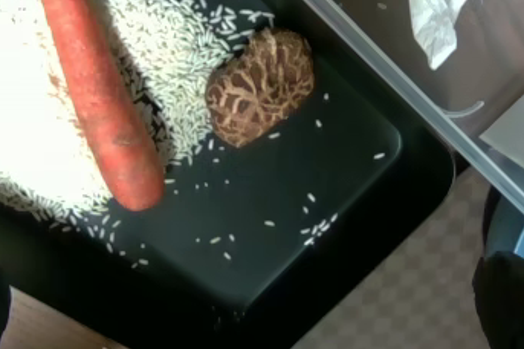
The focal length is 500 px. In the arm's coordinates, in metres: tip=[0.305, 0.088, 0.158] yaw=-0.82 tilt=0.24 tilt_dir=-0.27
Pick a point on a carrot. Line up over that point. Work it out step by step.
Carrot: pixel (119, 141)
Going straight down, the gripper lands at: (174, 65)
Gap right in the image ≈ -0.029 m
Gap up in the image ≈ -0.028 m
Image right, in the arm's axes = (cos(yaw), sin(yaw)) = (cos(-0.82), sin(-0.82)) = (0.682, -0.731)
Image up, in the arm's axes = (-sin(yaw), cos(yaw)) = (0.731, 0.682)
Move = gap right × image right + gap up × image up = -0.029 × (0.682, -0.731) + (-0.028) × (0.731, 0.682) = (-0.040, 0.002) m
Goal = tip + move = (0.305, 0.088) + (-0.040, 0.002) = (0.265, 0.090) m
Length of the move = √((-0.040)² + 0.002²) = 0.040 m
Lined up to begin with (within 0.02 m)? 0.040 ≥ 0.02, so no
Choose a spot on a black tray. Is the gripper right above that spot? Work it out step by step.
Black tray: pixel (211, 313)
Going straight down, the gripper lands at: (174, 65)
Gap right in the image ≈ 0.017 m
Gap up in the image ≈ -0.159 m
Image right, in the arm's axes = (cos(yaw), sin(yaw)) = (cos(-0.82), sin(-0.82)) = (0.682, -0.731)
Image up, in the arm's axes = (-sin(yaw), cos(yaw)) = (0.731, 0.682)
Move = gap right × image right + gap up × image up = 0.017 × (0.682, -0.731) + (-0.159) × (0.731, 0.682) = (-0.105, -0.121) m
Goal = tip + move = (0.305, 0.088) + (-0.105, -0.121) = (0.200, -0.033) m
Length of the move = √((-0.105)² + (-0.121)²) = 0.160 m
Lined up (within 0.02 m)? 0.160 ≥ 0.02, so no
